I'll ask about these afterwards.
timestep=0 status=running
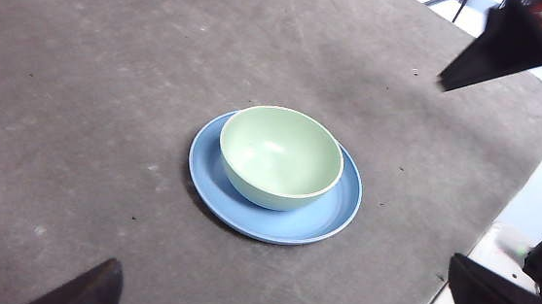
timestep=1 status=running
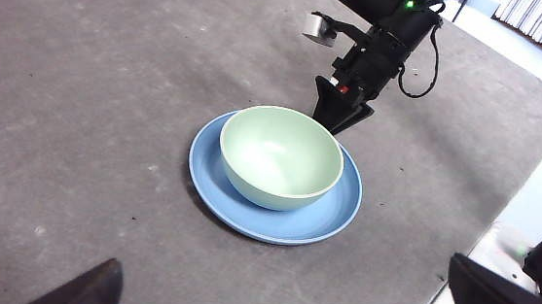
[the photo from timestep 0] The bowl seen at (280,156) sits 42.1 centimetres from the gripper's fingertips.
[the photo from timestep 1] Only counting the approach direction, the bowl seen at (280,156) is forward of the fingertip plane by 40.4 centimetres.
